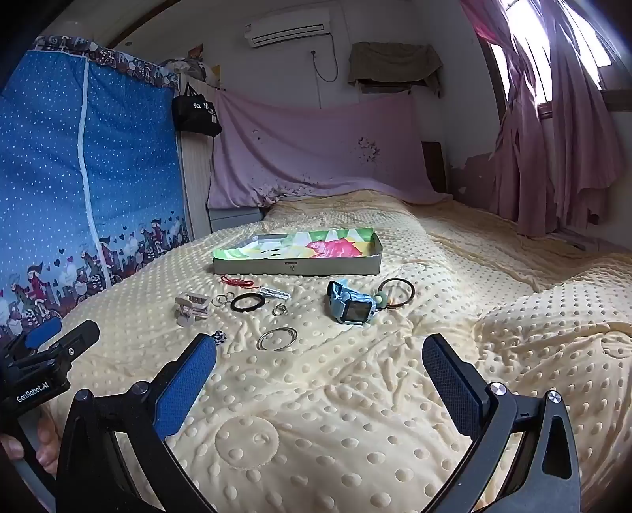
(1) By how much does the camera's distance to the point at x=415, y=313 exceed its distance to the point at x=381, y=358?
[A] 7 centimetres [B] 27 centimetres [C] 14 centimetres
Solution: A
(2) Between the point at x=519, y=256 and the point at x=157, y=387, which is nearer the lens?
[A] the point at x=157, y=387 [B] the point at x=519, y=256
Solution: A
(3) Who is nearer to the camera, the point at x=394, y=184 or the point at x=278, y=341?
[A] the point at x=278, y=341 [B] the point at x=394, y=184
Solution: A
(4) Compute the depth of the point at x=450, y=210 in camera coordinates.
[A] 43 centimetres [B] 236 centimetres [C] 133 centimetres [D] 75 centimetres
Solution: C
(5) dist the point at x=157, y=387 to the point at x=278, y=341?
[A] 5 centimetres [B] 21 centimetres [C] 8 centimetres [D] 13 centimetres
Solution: B
